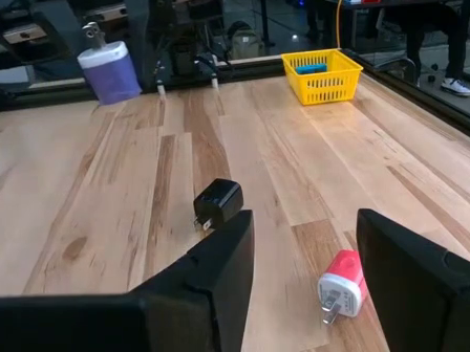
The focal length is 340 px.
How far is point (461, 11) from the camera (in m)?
3.332
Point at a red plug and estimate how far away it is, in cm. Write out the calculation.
Location: (341, 283)
Edges: (335, 257), (347, 317)
Span in the image = √((347 - 335)² + (317 - 257)²) = 61 px
Actual span ≈ 4.0 cm
Distance = focal length × actual span / span in the image = 340 × 4.0 / 61 = 22.3 cm
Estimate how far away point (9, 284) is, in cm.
28.1
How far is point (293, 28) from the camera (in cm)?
413.3
